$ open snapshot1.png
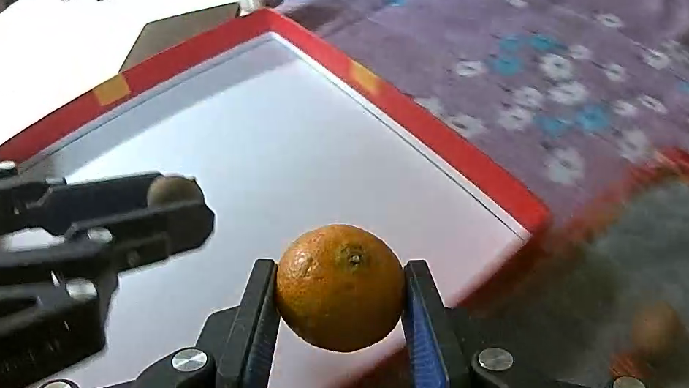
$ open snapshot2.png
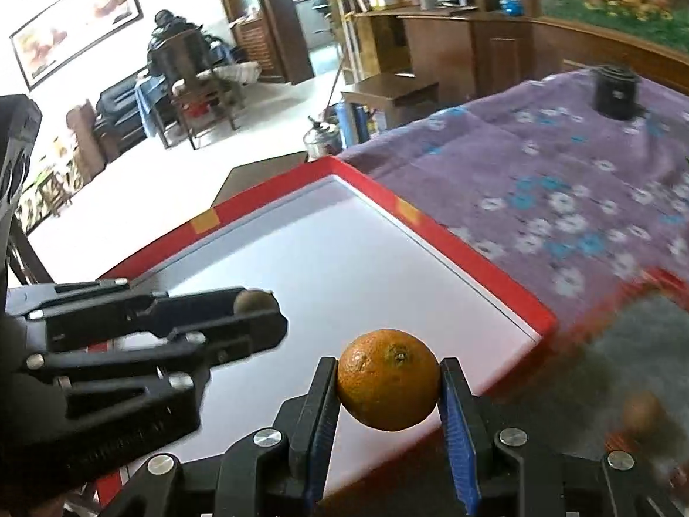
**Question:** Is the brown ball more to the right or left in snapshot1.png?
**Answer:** right

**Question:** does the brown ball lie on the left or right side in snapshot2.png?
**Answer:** right

